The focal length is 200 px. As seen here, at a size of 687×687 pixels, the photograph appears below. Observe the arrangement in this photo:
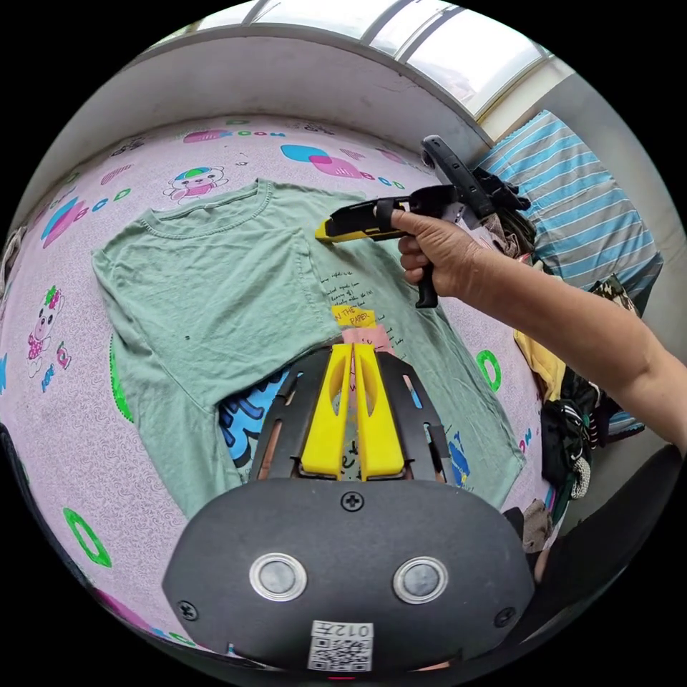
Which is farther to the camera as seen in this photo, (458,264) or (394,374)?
(458,264)

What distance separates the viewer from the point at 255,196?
0.27m

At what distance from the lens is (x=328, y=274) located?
0.27m

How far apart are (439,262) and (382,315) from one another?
0.11m

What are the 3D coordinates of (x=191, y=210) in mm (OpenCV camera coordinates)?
(-241, -215, 214)

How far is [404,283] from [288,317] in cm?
20.1

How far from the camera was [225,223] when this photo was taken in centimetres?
23.3

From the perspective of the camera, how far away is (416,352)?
0.28 metres

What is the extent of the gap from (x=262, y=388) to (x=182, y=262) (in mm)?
196

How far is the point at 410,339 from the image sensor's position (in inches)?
11.16

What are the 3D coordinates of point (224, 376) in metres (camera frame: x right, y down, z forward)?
(-0.121, 0.028, 0.179)

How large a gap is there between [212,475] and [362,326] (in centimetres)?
24.0

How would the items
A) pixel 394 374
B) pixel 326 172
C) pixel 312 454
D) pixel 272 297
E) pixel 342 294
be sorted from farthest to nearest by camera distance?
pixel 326 172 → pixel 342 294 → pixel 272 297 → pixel 394 374 → pixel 312 454

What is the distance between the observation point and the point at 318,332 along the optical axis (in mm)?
233

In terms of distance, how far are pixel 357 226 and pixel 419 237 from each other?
0.08 meters

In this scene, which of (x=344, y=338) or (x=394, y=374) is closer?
(x=394, y=374)

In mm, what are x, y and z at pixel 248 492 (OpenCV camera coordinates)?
(-29, 42, 47)

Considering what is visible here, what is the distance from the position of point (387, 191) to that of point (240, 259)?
0.47 m

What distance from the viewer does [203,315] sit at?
18.9cm

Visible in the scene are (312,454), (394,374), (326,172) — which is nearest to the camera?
(312,454)

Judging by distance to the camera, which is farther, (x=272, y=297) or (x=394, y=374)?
(x=272, y=297)

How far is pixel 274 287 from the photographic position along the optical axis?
9.11 inches

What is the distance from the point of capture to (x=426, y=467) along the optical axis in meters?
0.06
